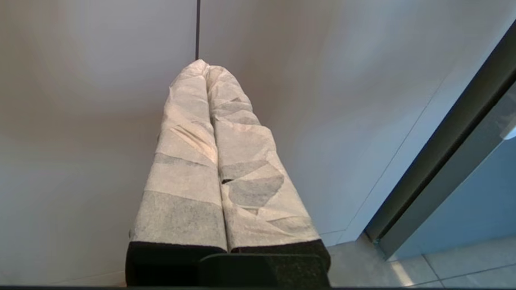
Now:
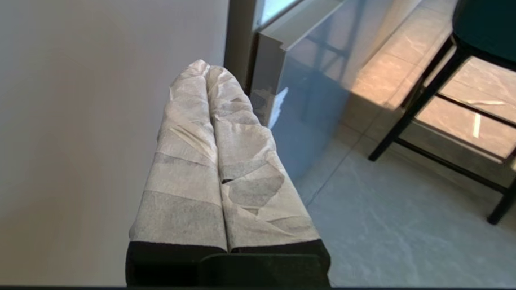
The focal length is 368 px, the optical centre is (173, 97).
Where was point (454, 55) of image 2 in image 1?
out of view
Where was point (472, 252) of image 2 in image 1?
out of view
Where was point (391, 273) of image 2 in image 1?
out of view
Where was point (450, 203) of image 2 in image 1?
out of view
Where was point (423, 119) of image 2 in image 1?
out of view
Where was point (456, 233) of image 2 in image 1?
out of view
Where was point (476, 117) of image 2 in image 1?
out of view
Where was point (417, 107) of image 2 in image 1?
out of view
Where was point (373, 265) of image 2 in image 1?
out of view
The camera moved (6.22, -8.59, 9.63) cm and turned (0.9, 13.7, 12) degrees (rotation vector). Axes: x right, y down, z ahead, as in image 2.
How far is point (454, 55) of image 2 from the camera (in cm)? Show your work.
Match in image 1: out of view, so can't triangulate
Depth by eye ≈ 104.9 cm
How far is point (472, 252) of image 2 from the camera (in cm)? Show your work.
Match in image 1: out of view, so can't triangulate
Depth by eye ≈ 117.0 cm
